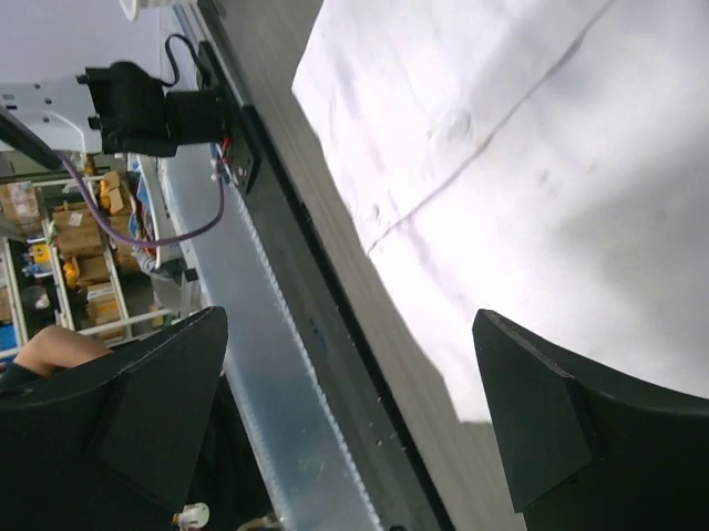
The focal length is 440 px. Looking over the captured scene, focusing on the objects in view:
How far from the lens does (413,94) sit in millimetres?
211

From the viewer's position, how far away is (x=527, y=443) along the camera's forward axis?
102 millimetres

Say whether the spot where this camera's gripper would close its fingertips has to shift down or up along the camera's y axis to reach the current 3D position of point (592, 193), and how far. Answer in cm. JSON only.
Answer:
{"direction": "up", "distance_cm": 4.4}

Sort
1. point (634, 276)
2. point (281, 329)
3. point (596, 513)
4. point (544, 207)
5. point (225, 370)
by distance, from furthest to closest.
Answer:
point (225, 370) > point (281, 329) > point (544, 207) > point (634, 276) > point (596, 513)

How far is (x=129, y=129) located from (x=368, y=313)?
1.016ft

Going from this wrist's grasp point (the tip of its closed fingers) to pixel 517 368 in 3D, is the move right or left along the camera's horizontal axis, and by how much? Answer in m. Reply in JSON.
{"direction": "right", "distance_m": 0.043}

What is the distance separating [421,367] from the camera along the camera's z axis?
0.32 m

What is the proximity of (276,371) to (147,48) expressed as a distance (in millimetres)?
597

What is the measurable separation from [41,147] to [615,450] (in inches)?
18.57

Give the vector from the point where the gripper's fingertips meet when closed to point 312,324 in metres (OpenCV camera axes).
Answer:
(-0.043, 0.045, 0.309)

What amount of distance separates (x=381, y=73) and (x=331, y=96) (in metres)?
0.05

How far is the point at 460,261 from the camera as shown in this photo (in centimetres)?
21.7

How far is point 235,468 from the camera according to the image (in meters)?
1.04

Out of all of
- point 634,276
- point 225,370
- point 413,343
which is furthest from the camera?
point 225,370

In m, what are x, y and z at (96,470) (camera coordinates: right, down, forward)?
(-0.045, 0.036, 0.075)

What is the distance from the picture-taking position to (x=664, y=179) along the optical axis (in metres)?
0.13

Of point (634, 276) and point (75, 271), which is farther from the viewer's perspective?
point (75, 271)

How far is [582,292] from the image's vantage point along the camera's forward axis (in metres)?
0.17

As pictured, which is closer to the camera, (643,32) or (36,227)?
(643,32)

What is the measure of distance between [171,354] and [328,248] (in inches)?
11.57

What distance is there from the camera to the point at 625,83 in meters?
0.13

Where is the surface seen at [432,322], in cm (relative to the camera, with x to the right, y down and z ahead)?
(4.6, 3.4, 25.9)

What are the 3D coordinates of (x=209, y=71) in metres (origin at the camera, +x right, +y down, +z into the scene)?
(-0.180, -0.239, 0.531)

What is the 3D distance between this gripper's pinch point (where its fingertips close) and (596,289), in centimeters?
9.6

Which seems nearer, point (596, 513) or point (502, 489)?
point (596, 513)

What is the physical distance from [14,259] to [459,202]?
167.50 inches

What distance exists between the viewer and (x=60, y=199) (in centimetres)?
370.9
